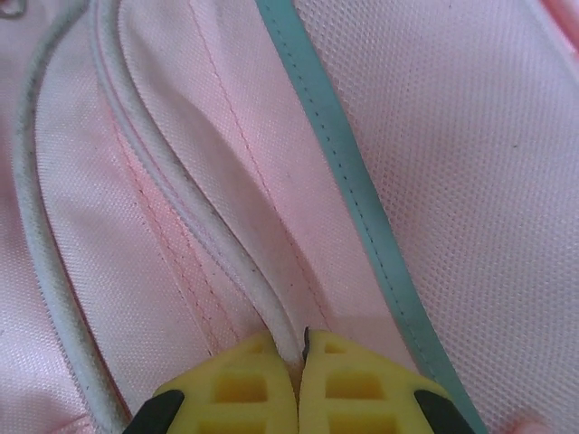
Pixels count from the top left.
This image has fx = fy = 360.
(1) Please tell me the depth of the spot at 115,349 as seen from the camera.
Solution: Depth: 10.0 centimeters.
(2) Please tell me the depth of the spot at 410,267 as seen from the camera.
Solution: Depth: 9.6 centimeters.
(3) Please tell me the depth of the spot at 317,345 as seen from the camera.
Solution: Depth: 8.0 centimeters.
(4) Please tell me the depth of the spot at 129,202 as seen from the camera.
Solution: Depth: 10.5 centimeters.
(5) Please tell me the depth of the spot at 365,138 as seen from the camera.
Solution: Depth: 9.7 centimeters.
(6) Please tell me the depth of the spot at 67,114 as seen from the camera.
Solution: Depth: 11.1 centimeters.
